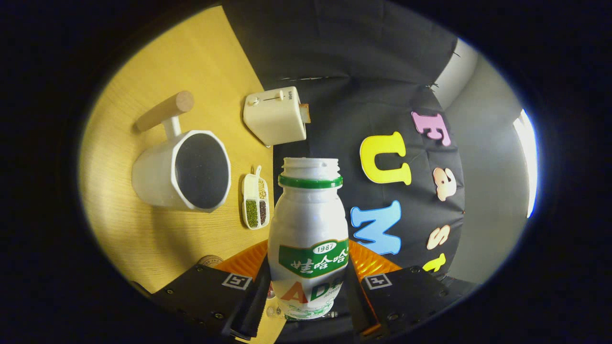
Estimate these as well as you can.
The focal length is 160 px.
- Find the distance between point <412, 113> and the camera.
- 71.5 cm
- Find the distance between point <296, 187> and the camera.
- 8.4 cm
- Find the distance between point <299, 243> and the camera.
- 8.0 cm
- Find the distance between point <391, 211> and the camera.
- 66.7 cm
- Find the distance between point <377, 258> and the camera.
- 9.4 cm
